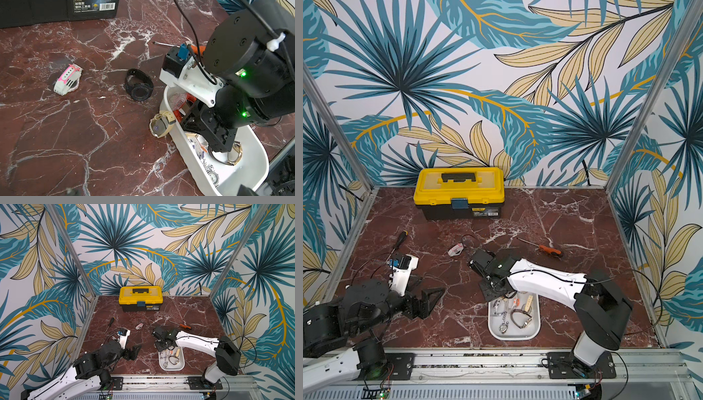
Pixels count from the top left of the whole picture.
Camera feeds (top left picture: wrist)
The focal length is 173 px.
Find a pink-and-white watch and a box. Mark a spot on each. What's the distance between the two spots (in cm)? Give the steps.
Pink-and-white watch: pixel (67, 79), depth ≈ 31.7 cm
Box: pixel (257, 184), depth ≈ 32.2 cm
Offset in the image plane ≈ 39.8 cm
Depth offset = 32.2 - 31.7 = 0.5 cm
Distance = √(offset in the image plane² + depth offset²) = √(39.8² + 0.5²) = 39.8 cm
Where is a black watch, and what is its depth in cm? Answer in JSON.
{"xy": [139, 86], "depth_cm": 35.9}
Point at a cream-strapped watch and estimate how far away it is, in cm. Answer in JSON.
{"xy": [161, 123], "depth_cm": 33.3}
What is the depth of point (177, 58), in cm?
24.5
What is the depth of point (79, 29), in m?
0.430
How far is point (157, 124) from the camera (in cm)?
34.1
